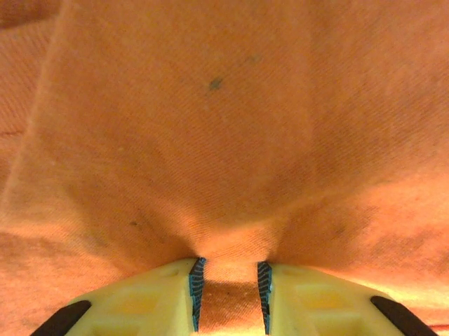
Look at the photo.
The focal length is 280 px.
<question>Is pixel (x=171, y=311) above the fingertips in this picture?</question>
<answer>no</answer>
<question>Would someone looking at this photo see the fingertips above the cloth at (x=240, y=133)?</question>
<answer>no</answer>
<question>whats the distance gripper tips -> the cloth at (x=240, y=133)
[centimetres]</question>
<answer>roughly 5.1 cm</answer>
